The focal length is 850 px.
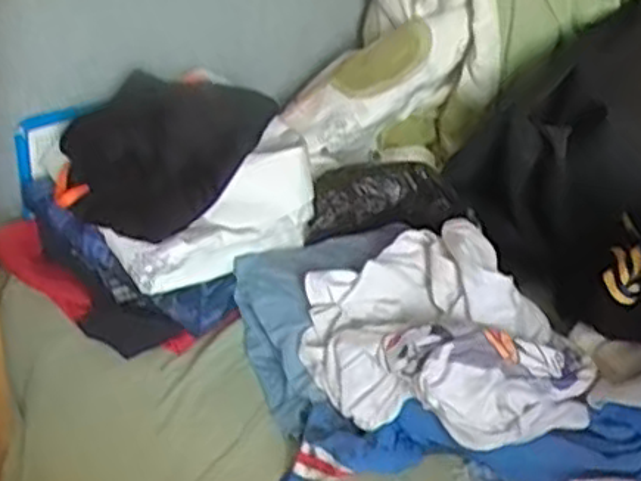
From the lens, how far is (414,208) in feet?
2.999

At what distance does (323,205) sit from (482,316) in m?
0.214

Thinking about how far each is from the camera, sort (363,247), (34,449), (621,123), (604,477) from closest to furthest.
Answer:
(604,477), (34,449), (363,247), (621,123)

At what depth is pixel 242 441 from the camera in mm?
752

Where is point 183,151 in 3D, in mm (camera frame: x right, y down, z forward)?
(-137, -89, 844)

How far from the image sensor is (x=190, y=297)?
32.52 inches

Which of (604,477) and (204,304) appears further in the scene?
(204,304)

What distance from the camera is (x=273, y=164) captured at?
86.7 cm

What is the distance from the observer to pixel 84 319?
82.5cm

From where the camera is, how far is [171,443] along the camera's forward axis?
755 mm

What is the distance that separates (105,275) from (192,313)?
99 millimetres

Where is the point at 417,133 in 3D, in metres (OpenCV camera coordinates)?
(0.118, -0.130, 1.038)

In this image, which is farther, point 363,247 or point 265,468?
point 363,247

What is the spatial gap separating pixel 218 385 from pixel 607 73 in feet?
1.766

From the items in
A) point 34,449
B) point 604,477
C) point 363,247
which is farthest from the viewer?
point 363,247

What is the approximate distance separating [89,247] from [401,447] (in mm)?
363

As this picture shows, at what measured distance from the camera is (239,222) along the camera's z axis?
0.844m

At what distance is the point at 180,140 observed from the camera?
83.3cm

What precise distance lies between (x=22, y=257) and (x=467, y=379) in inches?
19.54

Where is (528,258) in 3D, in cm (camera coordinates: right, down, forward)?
(23.3, 2.1, 96.0)

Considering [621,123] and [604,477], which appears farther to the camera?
[621,123]

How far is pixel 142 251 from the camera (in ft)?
2.562

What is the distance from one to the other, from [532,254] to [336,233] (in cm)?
23.2
